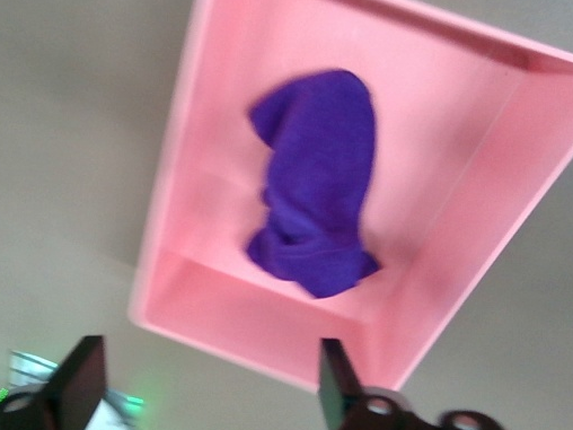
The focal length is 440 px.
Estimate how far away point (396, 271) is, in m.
0.435
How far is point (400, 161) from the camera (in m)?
0.383
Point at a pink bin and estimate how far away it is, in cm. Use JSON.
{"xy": [486, 111], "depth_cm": 34.9}
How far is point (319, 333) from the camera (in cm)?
44.5
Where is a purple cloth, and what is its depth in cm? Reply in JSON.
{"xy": [316, 120], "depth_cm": 35.2}
